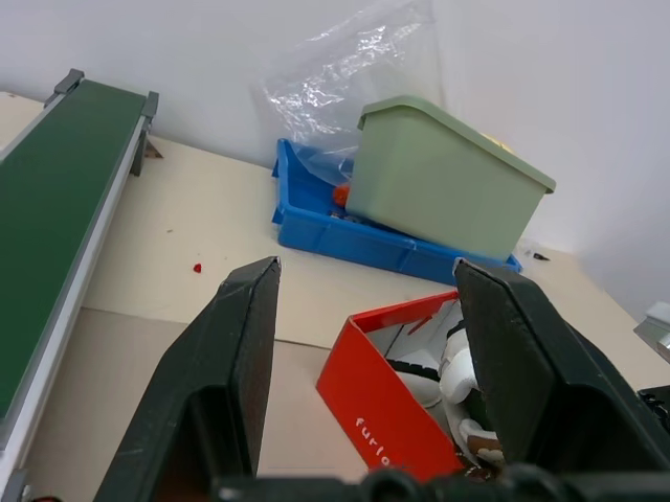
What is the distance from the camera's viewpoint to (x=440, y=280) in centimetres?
56.3

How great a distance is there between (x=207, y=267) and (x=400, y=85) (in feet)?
1.32

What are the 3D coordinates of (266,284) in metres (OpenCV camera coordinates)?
(-0.014, 0.007, 0.087)

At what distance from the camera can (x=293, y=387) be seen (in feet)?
1.11

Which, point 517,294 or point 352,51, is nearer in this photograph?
point 517,294

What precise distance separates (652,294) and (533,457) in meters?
1.11

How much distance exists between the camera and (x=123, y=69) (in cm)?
57.0

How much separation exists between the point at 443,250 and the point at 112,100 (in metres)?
0.46

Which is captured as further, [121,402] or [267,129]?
[267,129]

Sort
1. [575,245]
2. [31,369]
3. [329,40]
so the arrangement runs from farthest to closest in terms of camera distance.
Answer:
1. [575,245]
2. [329,40]
3. [31,369]

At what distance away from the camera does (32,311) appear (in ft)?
0.76

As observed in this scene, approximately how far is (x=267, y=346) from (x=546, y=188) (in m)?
0.58

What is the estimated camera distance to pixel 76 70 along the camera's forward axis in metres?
0.53

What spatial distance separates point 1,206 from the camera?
29.2 cm

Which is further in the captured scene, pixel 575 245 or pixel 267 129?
pixel 575 245

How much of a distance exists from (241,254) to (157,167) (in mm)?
194

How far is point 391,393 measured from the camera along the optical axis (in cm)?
28.1

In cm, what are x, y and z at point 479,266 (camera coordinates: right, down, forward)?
(3.2, 0.3, 9.1)

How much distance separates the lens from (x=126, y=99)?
0.53 meters

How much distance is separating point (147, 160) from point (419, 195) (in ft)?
1.20

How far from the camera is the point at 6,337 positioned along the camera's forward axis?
0.21m

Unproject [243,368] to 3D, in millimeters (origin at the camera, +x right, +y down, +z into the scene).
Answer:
(-14, 18, 65)

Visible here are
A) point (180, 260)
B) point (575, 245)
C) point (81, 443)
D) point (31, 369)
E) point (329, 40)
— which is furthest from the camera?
point (575, 245)
